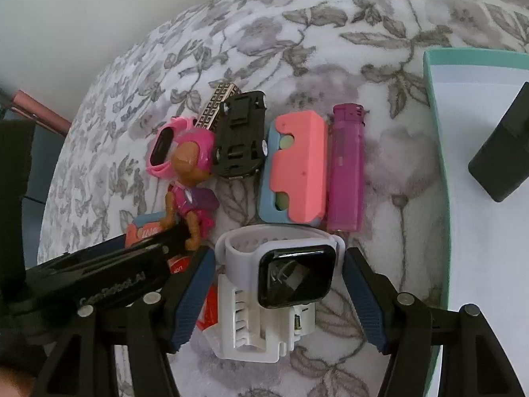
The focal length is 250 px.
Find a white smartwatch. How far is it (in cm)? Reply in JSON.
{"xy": [286, 265], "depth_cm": 10.0}
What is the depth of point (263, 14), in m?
0.242
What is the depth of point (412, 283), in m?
0.109
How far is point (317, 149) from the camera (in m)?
0.139
